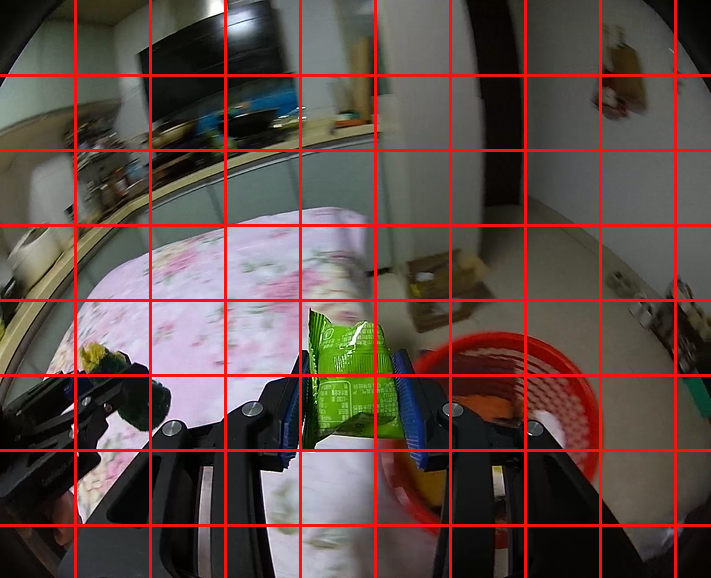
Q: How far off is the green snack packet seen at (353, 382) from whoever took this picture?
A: Approximately 0.095 m.
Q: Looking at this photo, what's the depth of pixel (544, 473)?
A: Approximately 0.045 m.
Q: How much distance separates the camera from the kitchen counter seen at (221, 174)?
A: Approximately 0.976 m.
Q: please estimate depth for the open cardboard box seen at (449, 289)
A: Approximately 1.005 m.
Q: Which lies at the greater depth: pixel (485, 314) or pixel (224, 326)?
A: Pixel (485, 314).
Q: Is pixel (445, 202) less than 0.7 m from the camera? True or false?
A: False.
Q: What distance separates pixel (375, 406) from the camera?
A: Approximately 0.089 m.
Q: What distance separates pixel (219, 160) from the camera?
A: Approximately 1.009 m.
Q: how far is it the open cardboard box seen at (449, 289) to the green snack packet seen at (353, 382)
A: Approximately 0.983 m.
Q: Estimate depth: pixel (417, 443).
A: Approximately 0.067 m.
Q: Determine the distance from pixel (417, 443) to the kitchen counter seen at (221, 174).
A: Approximately 1.199 m.
